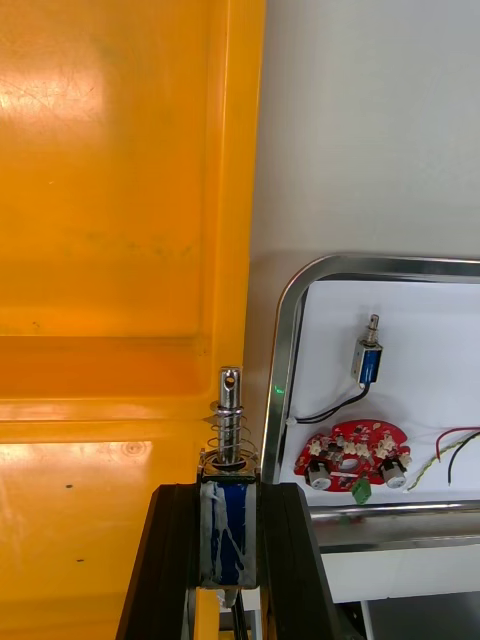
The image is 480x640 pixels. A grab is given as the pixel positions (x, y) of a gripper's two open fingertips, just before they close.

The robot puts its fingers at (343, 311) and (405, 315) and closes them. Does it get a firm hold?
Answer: No

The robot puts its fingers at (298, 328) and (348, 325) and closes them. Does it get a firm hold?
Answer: No

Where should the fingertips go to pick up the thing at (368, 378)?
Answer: [[339, 357], [386, 357]]

